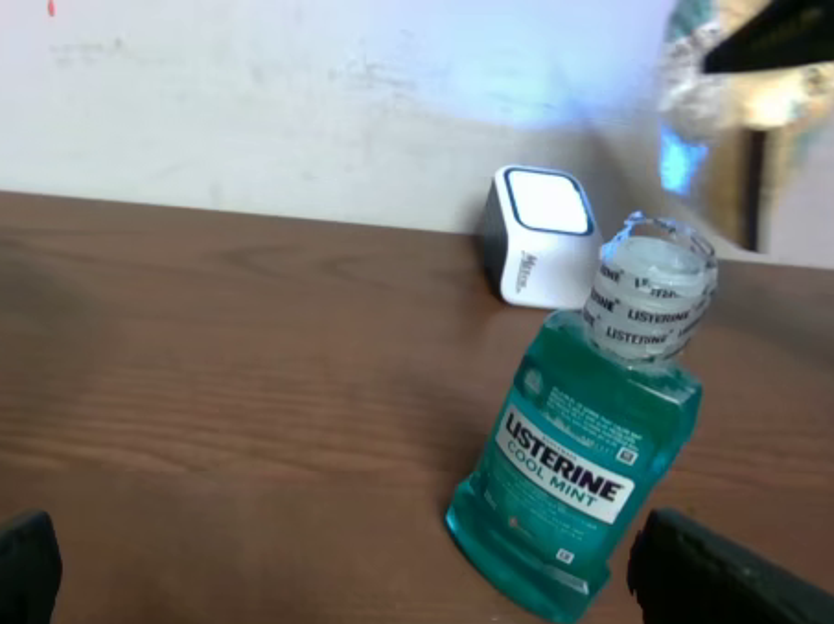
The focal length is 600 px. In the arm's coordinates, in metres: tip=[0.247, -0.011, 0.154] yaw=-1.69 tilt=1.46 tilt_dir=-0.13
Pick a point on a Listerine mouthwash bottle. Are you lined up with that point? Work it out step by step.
Listerine mouthwash bottle: at (597, 420)
Spot straight below the gripper: below the image
Gap right in the image ≈ 0.103 m
Gap up in the image ≈ 0.106 m
Image right, in the arm's axes = (cos(yaw), sin(yaw)) = (cos(-1.69), sin(-1.69)) = (-0.119, -0.993)
Image up, in the arm's axes = (-sin(yaw), cos(yaw)) = (0.993, -0.119)
Move = gap right × image right + gap up × image up = 0.103 × (-0.119, -0.993) + 0.106 × (0.993, -0.119) = (0.093, -0.115) m
New position = tip + move = (0.247, -0.011) + (0.093, -0.115) = (0.340, -0.126) m
Length of the move = √(0.093² + (-0.115)²) = 0.148 m
Lined up (within 0.02 m)? 0.148 ≥ 0.02, so no
